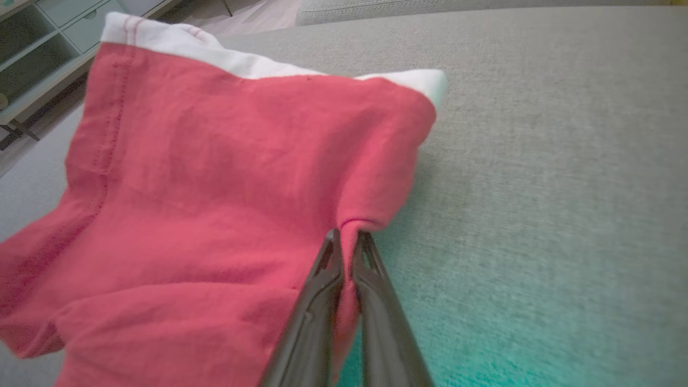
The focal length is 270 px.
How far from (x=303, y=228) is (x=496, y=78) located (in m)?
0.145

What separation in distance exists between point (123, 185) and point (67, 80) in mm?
2164

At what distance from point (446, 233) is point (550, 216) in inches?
1.56

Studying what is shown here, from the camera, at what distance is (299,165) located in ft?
0.333

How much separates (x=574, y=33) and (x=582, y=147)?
0.381 feet

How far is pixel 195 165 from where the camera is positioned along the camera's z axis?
0.376 ft

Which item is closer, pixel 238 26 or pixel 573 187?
pixel 573 187

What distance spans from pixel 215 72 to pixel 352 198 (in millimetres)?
89

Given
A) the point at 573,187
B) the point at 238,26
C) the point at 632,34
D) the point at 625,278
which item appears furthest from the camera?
the point at 238,26

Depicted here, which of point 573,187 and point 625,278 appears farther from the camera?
point 573,187

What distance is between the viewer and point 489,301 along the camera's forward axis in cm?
9.3

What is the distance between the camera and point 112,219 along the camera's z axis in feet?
0.406

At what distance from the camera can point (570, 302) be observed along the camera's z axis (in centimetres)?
8.6

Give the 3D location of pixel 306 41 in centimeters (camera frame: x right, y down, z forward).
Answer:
(-3.9, -18.0, 27.0)

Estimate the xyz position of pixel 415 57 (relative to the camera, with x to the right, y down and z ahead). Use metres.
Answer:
(0.052, -0.114, 0.190)

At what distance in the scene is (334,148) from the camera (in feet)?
0.319

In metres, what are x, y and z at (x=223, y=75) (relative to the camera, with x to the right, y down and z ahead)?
(-0.055, -0.064, 0.119)

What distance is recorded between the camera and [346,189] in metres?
0.097

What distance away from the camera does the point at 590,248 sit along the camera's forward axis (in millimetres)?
92

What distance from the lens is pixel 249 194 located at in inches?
4.35

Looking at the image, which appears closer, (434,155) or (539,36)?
(434,155)

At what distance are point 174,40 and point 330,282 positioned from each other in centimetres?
14.0

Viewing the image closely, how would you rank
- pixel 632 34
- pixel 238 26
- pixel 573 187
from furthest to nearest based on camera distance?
1. pixel 238 26
2. pixel 632 34
3. pixel 573 187
